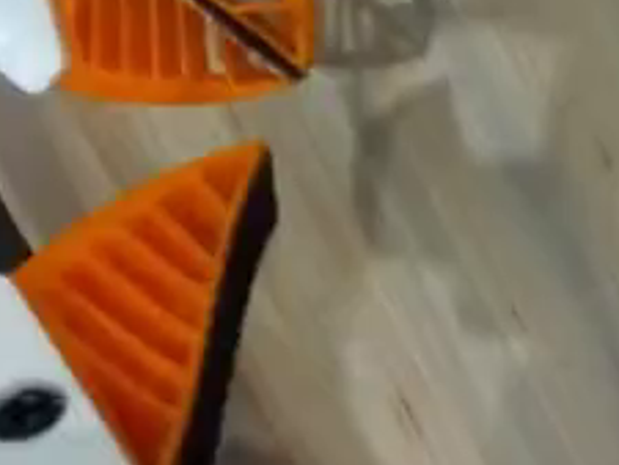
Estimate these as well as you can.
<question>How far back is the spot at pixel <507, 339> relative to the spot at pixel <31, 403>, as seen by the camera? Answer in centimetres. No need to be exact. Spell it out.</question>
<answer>Twenty-eight centimetres</answer>
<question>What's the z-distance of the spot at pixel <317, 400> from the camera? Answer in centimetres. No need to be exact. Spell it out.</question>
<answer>Forty-four centimetres</answer>
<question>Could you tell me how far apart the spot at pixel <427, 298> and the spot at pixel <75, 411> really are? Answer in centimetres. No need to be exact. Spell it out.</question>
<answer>Thirty centimetres</answer>
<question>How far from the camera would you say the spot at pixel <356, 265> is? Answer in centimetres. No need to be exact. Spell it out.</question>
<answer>Forty-two centimetres</answer>
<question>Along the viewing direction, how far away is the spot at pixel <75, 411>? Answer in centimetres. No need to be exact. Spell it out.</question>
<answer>Thirteen centimetres</answer>
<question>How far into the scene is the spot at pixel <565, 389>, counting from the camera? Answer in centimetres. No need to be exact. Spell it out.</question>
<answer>Forty-one centimetres</answer>
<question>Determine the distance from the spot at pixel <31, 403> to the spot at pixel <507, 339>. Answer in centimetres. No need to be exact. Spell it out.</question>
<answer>Thirty centimetres</answer>
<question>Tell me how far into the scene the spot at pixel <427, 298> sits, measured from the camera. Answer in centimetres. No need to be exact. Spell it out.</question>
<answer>Forty-two centimetres</answer>
